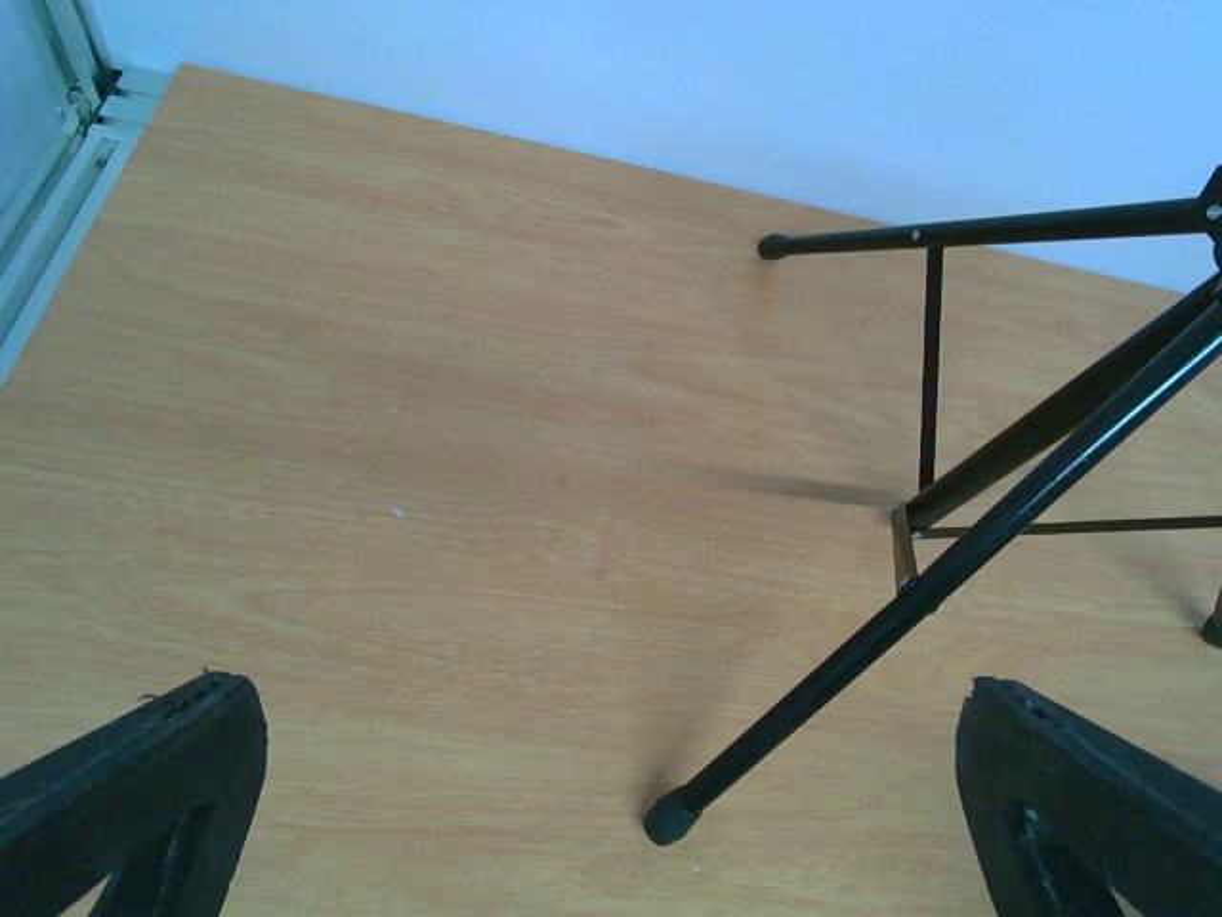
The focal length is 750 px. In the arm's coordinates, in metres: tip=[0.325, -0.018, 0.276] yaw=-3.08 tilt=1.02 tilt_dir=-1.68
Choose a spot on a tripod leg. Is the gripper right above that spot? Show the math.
Tripod leg: pixel (673, 816)
Where the gripper would land: (449, 846)
Error right in the image ≈ 0.094 m
Error up in the image ≈ 0.013 m
Image right, in the arm's axes = (cos(yaw), sin(yaw)) = (cos(-3.08), sin(-3.08)) = (-0.998, -0.062)
Image up, in the arm's axes = (-sin(yaw), cos(yaw)) = (0.062, -0.998)
Move = error right * image right + error up * image up = 0.094 * (-0.998, -0.062) + 0.013 * (0.062, -0.998) = (-0.093, -0.019) m
Target = tip + move = (0.325, -0.018) + (-0.093, -0.019) = (0.232, -0.037) m
Distance to move = sqrt((-0.093)^2 + (-0.019)^2) = 0.095 m
Lined up (within 0.02 m)? 0.095 >= 0.02, so no
